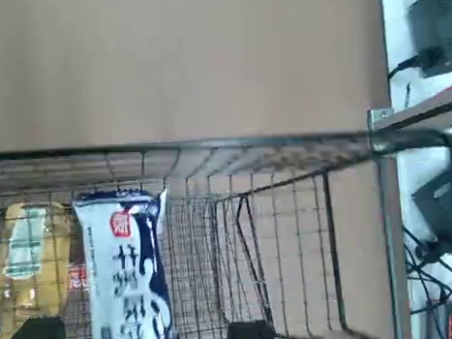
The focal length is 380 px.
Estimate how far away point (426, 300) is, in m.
0.598
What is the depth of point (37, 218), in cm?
36.1
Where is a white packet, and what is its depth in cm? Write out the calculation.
Location: (125, 279)
Edge pixels: (89, 283), (164, 277)
Apparent size = √((164 − 89)² + (283 − 277)²) = 75 px
True size ≈ 3.9 cm
Depth = focal length × true size ÷ apparent size = 380 × 3.9 ÷ 75 = 19.8 cm
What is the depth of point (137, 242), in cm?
19.2
